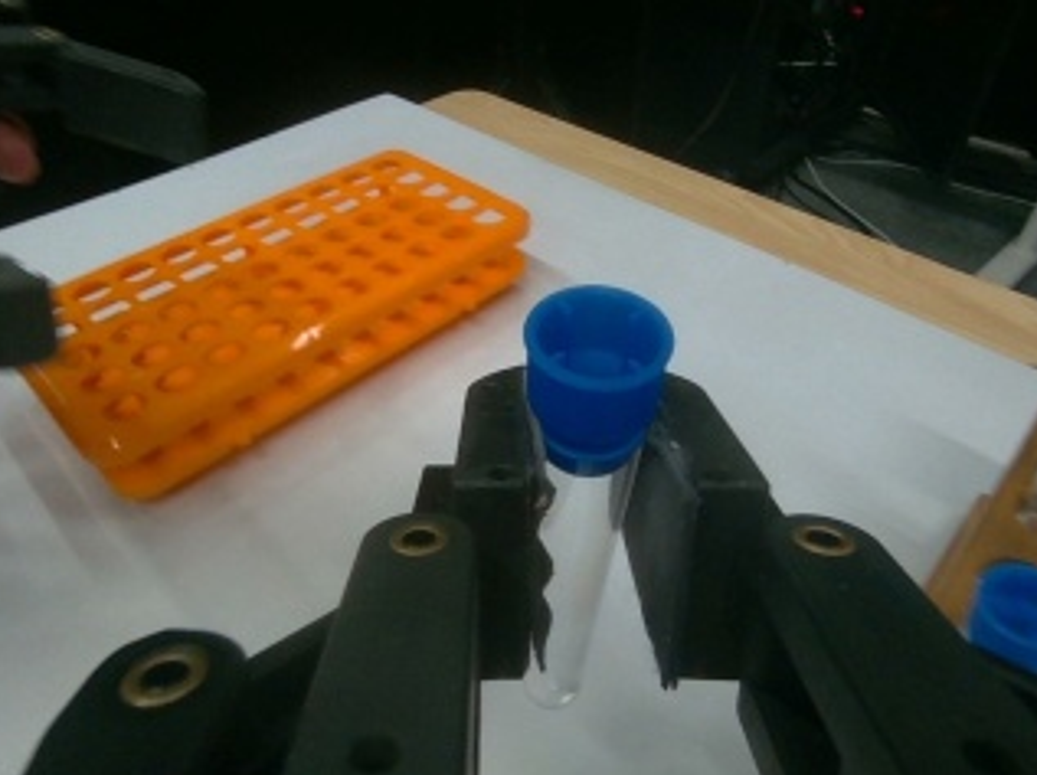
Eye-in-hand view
> what sideways direction should the orange plastic rack seen at (233, 322) move in to be centred in the image horizontally?
1: right 2: left
1: right
> From the camera's point of view, does the orange plastic rack seen at (233, 322) need to move closer or farther to get to the blue-capped tube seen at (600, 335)?
1: closer 2: farther
1: closer
> Moving the blue-capped tube horizontally to reach the orange plastic rack seen at (233, 322): right or left?
1: left 2: right
1: left
